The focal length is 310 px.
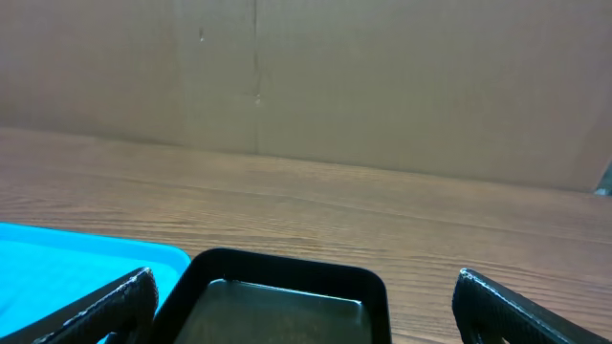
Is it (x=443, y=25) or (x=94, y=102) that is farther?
(x=94, y=102)

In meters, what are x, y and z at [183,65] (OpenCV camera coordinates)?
(-0.225, -0.197, 0.579)

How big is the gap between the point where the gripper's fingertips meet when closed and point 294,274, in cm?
23.9

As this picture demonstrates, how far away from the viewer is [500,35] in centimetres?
48.7

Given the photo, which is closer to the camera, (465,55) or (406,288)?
(406,288)

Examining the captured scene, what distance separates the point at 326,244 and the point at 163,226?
8.55 inches

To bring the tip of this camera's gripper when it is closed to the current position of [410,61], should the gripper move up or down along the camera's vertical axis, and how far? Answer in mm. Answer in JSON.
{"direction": "up", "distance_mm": 219}

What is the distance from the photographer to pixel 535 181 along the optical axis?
588 millimetres

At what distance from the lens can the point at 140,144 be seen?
65.8cm

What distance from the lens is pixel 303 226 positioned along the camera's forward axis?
16.94 inches

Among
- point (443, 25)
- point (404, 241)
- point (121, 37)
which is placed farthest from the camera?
point (121, 37)

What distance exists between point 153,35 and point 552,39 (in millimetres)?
667

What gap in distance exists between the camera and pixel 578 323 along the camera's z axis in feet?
1.017

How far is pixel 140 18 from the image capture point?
550 mm

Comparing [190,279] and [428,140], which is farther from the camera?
[428,140]

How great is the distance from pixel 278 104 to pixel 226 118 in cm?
11.2

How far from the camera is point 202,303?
0.301 metres

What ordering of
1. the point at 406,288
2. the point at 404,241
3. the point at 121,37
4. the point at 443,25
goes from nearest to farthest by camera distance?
1. the point at 406,288
2. the point at 404,241
3. the point at 443,25
4. the point at 121,37

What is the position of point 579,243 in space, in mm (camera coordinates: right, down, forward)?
(387, 102, 431)

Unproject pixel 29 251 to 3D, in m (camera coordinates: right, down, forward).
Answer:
(-0.315, 0.093, 0.353)

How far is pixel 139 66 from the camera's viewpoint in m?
0.593

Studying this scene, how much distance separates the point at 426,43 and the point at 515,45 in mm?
137

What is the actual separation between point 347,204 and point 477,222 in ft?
0.645

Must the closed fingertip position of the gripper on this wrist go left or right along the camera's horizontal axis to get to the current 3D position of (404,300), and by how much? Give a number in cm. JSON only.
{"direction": "right", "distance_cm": 10.5}

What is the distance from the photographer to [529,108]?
1.737 feet

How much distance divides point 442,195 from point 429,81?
0.647 feet

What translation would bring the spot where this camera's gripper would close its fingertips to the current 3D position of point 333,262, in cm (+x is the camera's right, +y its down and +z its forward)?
(3.6, 7.4, 27.5)
